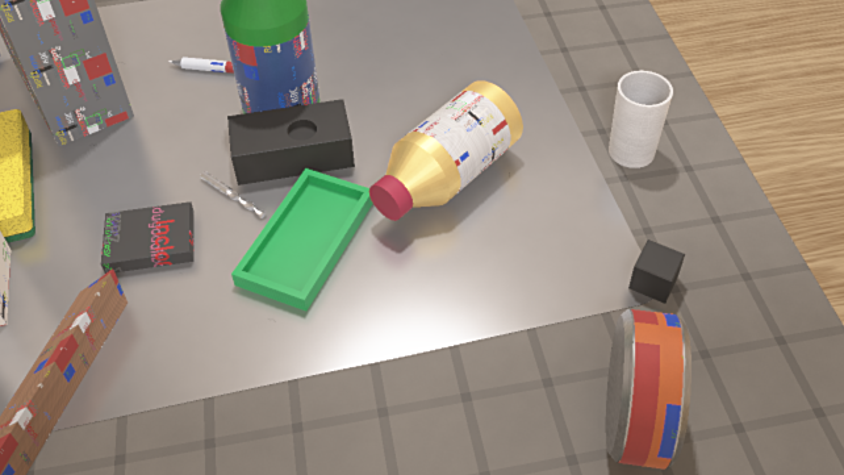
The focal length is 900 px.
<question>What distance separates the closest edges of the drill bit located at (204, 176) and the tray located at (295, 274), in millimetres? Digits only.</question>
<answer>11</answer>
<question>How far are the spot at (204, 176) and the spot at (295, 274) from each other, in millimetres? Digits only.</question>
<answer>119</answer>
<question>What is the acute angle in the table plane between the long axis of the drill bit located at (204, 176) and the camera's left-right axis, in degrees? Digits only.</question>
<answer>39</answer>
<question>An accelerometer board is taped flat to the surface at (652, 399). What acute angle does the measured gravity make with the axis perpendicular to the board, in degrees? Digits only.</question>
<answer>39</answer>
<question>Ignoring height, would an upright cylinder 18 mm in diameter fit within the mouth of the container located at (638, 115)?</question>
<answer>Yes.</answer>
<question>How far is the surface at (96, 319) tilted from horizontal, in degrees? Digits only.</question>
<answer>90</answer>
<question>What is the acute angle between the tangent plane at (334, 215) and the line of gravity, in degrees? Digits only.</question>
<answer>90</answer>
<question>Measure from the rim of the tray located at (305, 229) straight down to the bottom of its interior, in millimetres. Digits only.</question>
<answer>8</answer>
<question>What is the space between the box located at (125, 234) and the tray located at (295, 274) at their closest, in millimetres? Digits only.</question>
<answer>36</answer>
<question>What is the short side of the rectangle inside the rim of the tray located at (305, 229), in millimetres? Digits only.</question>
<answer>45</answer>
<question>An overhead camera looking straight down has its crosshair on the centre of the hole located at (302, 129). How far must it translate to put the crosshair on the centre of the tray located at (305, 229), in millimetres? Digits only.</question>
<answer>82</answer>
